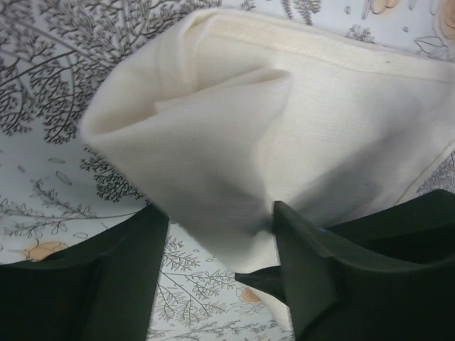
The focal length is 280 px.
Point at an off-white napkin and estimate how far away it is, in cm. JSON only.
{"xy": [240, 111], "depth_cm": 11.5}
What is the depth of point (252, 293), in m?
0.247
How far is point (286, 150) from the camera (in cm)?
15.1
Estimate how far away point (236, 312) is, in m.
0.261
